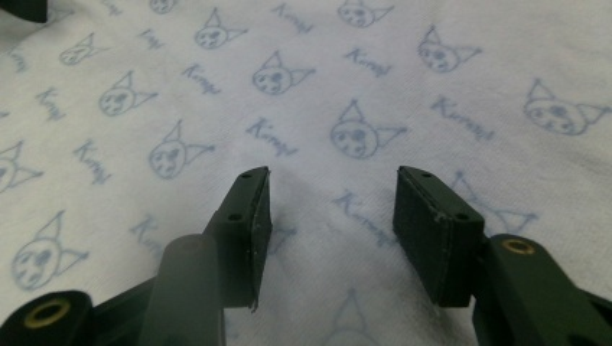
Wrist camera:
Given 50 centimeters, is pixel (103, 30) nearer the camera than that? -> Yes
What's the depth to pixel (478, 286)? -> Roughly 7.2 centimeters from the viewpoint.
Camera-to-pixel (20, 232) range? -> I'd say 14.5 centimeters.
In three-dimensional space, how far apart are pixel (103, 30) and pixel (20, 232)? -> Approximately 14.2 centimeters.
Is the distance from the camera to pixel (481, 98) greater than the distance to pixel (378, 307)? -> Yes
